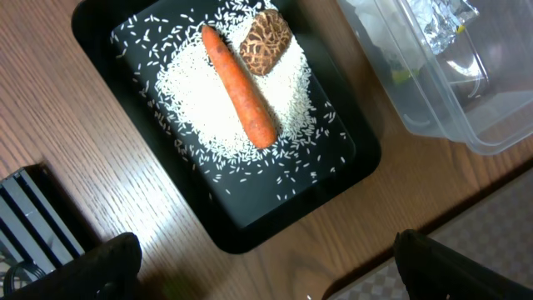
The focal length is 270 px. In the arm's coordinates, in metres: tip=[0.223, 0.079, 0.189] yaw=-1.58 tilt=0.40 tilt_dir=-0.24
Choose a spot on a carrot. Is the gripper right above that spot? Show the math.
Carrot: pixel (239, 86)
Spot straight below the gripper: (249, 169)
Offset right in the image ≈ -0.011 m
Offset up in the image ≈ 0.085 m
Image right, in the arm's axes = (cos(yaw), sin(yaw)) = (cos(-1.58), sin(-1.58)) = (-0.009, -1.000)
Image up, in the arm's axes = (-sin(yaw), cos(yaw)) = (1.000, -0.009)
Move = offset right · image right + offset up · image up = -0.011 · (-0.009, -1.000) + 0.085 · (1.000, -0.009) = (0.085, 0.010) m
Goal = tip + move = (0.223, 0.079) + (0.085, 0.010) = (0.308, 0.089) m
Length of the move = √(0.085² + 0.010²) = 0.086 m
Lined up (within 0.02 m)? 0.086 ≥ 0.02, so no
